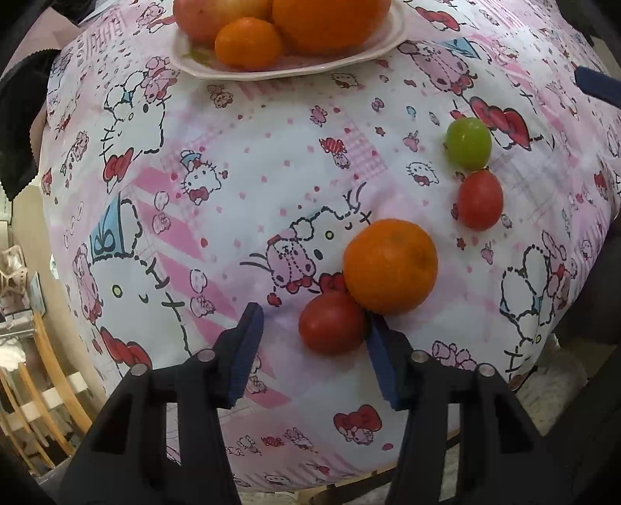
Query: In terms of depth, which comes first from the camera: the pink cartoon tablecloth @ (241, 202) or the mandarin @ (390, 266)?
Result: mandarin
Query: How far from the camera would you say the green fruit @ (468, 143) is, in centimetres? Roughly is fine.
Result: 10
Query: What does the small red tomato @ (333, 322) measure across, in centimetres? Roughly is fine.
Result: 3
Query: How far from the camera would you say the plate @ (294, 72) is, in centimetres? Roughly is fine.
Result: 11
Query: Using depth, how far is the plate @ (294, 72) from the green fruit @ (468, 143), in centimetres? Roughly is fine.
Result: 10
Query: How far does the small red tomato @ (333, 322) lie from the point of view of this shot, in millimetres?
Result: 100
